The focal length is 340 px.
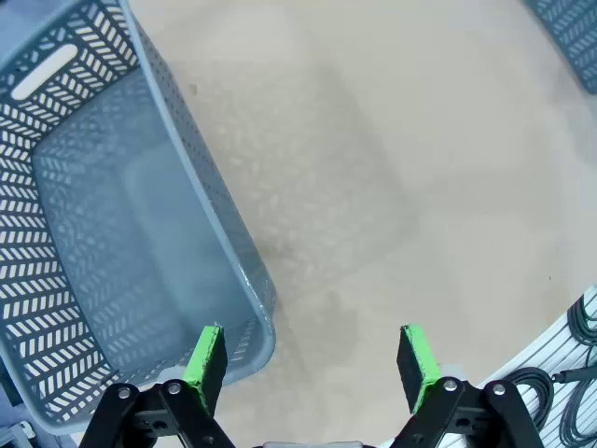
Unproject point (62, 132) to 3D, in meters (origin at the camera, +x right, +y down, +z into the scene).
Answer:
(-0.264, -0.103, 0.306)

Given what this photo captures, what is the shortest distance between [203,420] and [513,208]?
332 mm

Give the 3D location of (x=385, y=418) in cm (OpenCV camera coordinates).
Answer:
(8.8, 19.4, 29.2)

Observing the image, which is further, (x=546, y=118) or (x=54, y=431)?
(x=546, y=118)

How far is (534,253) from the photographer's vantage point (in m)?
0.291

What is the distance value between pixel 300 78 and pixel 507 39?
0.253 m

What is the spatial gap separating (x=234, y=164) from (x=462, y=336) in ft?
0.899

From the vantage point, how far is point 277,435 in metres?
0.295

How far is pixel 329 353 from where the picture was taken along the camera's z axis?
0.296 meters

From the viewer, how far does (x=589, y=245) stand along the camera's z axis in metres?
0.288

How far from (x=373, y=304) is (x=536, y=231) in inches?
7.57

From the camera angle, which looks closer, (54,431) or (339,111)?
(54,431)

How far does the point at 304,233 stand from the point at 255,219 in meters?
0.046

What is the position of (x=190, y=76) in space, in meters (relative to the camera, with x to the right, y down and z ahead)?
(-0.108, -0.149, 0.308)

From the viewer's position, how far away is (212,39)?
309mm

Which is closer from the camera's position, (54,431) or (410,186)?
(54,431)

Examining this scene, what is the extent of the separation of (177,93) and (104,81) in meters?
0.088

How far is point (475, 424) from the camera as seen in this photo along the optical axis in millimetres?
82

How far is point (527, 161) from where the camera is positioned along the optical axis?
11.56 inches

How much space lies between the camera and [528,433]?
0.063 meters

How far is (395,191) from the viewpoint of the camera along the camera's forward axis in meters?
0.298
